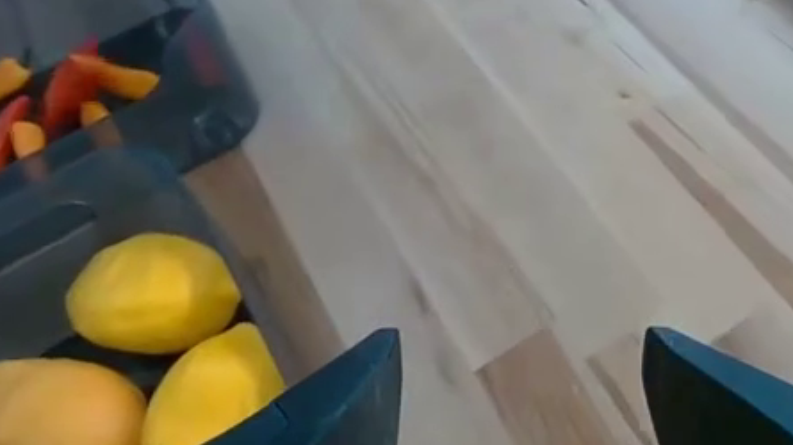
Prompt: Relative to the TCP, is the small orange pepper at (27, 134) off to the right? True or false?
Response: False.

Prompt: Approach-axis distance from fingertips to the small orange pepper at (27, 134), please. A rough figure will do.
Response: 22 cm forward.

